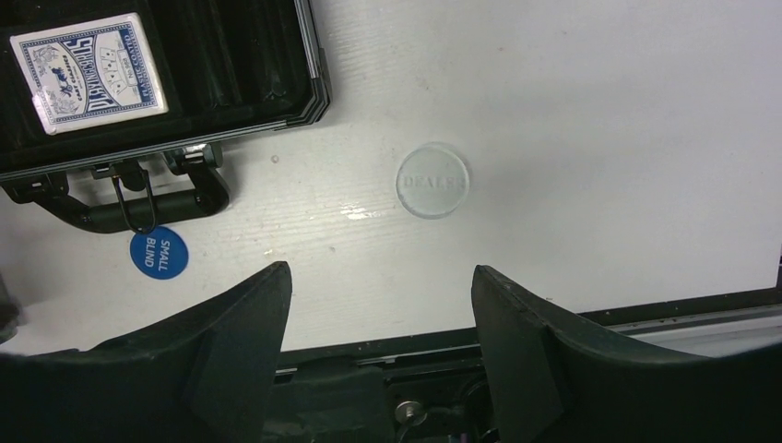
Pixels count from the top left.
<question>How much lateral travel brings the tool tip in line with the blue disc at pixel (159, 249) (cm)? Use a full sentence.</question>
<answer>The side offset from the fingertips to the blue disc at pixel (159, 249) works out to 19.4 cm to the left.</answer>
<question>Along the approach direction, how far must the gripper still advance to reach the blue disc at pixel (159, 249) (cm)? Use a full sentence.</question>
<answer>The gripper's remaining advance to be level with the blue disc at pixel (159, 249) is 12.0 cm.</answer>
